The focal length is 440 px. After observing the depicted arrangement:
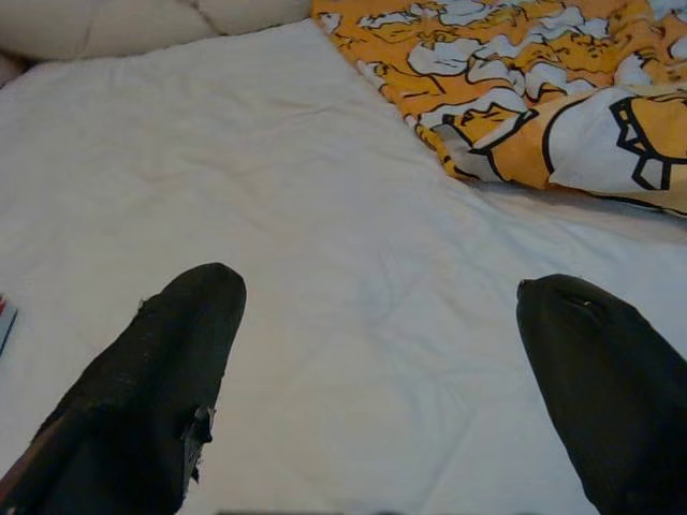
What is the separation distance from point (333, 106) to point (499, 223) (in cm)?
34.8

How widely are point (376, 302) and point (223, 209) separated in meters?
0.22

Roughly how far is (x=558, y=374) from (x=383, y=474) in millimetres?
211

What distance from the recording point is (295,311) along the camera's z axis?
36.1cm

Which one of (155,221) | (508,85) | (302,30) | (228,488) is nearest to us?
(228,488)

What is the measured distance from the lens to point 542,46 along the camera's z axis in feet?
2.30

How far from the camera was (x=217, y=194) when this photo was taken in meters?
0.51

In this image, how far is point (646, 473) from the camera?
0.06 metres

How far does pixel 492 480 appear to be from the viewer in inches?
10.21

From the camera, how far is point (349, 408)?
29.4 centimetres

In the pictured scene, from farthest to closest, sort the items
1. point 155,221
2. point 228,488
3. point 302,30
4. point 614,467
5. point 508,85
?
point 302,30 → point 508,85 → point 155,221 → point 228,488 → point 614,467

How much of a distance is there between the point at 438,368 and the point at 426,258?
11.2cm

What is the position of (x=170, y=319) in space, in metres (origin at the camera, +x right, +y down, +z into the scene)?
(-0.030, 0.010, 0.073)

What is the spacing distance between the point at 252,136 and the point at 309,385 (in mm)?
408

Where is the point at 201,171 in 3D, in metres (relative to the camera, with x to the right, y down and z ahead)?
(-0.184, -0.110, 0.551)

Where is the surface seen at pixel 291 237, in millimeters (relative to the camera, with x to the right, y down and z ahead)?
(-55, -21, 434)

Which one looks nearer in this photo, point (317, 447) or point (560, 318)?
point (560, 318)

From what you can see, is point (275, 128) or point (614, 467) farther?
point (275, 128)

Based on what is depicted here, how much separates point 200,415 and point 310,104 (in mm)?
648

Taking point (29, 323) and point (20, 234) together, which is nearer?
point (29, 323)

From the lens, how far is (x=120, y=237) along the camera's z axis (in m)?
0.46

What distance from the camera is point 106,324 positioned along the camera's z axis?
14.50 inches

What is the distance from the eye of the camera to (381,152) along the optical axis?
0.54 meters
